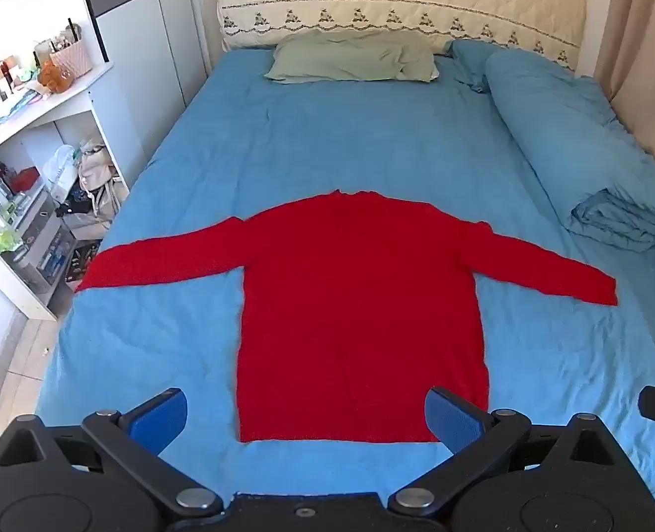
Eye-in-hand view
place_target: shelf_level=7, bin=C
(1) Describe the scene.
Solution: A red long-sleeved sweater is spread out flat on a bed with blue sheets, with black and blue gripper parts in the foreground. A green pillow and a bundled blue blanket are also on the bed. To the left are a white desk with shelves full of items and a white cabinet.
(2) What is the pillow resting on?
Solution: The blue-sheeted bed.
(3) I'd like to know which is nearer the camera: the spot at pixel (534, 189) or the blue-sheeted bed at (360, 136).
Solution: The spot at pixel (534, 189).
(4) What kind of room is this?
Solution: It looks like a bedroom.
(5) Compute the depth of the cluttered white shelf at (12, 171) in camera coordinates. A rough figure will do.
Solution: About 93cm.
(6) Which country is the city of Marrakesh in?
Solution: Marrakesh is in Morocco.
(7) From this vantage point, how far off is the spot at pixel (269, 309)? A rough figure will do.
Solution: About 65cm.
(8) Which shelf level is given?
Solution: The shelf level given is 7.
